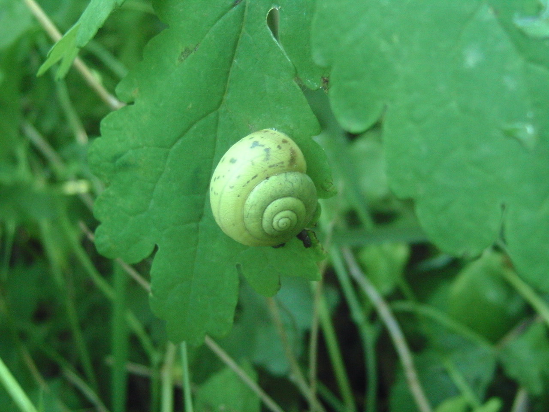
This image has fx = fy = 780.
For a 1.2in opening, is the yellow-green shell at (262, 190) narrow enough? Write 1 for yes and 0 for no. 1
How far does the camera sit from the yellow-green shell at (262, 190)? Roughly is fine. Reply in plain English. Around 5in.
